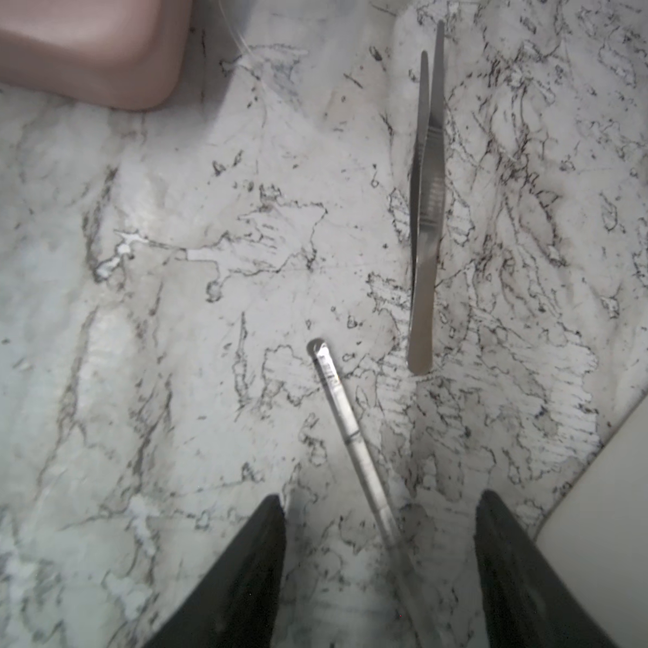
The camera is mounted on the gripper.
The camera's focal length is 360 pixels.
> To withdraw sideways from the grey metal tweezers at (x=424, y=224), should the gripper move to the left or to the right?
left
> Looking through the camera, how would the thin white rod at (x=353, y=443) have to move, left/right, up/down and forward/back, to end up at the grey metal tweezers at (x=424, y=224)?
2.5 centimetres to the right, 6.9 centimetres up and 1.8 centimetres forward
